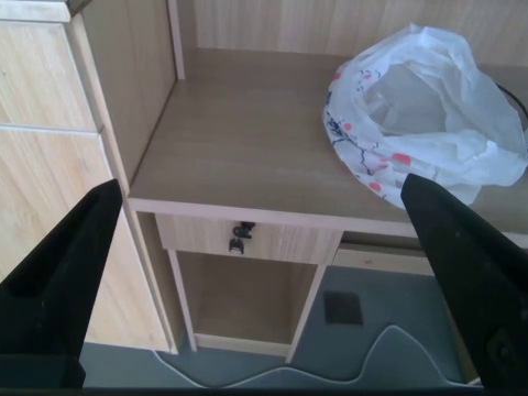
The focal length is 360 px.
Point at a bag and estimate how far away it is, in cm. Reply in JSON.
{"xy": [425, 105], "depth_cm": 61.7}
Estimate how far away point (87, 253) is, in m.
0.099
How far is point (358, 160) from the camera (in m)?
0.500
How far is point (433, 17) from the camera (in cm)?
66.8
